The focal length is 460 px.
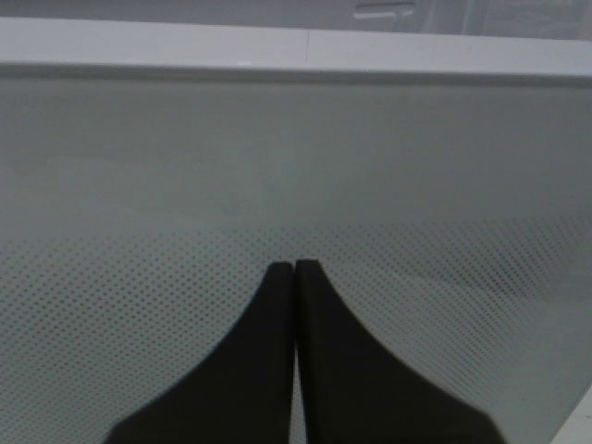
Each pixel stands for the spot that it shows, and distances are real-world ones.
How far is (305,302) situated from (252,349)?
2.0 cm

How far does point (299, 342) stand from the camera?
3.98 inches

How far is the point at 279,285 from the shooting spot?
10.3cm

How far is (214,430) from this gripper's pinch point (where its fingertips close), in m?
0.067

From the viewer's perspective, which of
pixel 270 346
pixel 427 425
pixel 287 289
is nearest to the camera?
pixel 427 425

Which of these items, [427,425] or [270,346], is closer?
[427,425]

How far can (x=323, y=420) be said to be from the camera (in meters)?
0.057

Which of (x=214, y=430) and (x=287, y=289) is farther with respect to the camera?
(x=287, y=289)

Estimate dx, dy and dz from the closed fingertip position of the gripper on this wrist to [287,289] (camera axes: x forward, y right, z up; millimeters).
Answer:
(-20, -1, 12)

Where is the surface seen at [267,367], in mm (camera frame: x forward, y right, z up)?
(72, -4, -26)

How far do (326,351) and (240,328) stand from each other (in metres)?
0.018

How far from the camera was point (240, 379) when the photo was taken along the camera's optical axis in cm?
6.9

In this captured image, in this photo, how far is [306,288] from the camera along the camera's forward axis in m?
0.101

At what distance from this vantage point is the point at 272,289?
0.101 m

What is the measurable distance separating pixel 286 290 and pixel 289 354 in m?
0.018

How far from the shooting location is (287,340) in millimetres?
85

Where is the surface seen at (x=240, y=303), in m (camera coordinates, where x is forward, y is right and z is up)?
(0.137, -0.016, -0.031)

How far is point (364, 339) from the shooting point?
8.1cm

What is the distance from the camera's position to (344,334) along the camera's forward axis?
0.272 feet

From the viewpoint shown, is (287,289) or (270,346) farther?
(287,289)

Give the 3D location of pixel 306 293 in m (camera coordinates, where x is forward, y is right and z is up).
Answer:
(0.098, 0.003, -0.020)

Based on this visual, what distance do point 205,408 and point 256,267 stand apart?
72 millimetres

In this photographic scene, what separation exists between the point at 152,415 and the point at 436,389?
0.126 ft

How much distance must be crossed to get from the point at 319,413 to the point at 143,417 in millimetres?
23

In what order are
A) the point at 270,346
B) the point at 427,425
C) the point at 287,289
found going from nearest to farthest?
the point at 427,425 → the point at 270,346 → the point at 287,289
